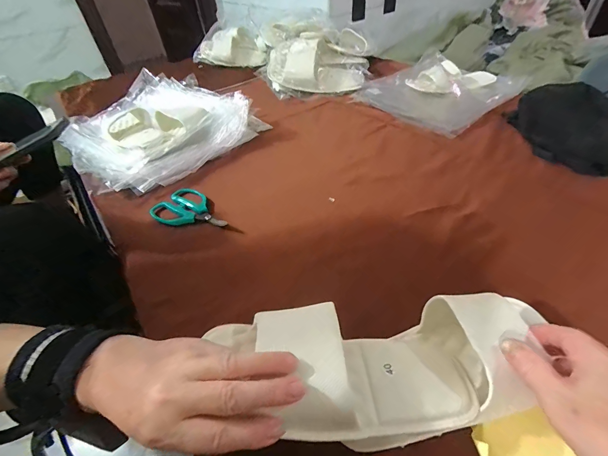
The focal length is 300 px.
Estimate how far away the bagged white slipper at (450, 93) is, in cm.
76.1
